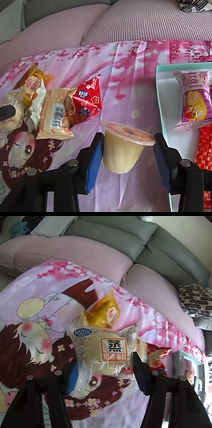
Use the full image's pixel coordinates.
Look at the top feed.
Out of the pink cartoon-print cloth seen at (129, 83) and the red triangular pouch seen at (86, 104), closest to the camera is the red triangular pouch.
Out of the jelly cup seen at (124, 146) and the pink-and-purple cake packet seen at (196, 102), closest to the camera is the jelly cup.
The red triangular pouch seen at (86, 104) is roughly 0.05 m across.
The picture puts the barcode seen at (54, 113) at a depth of 0.20 m.
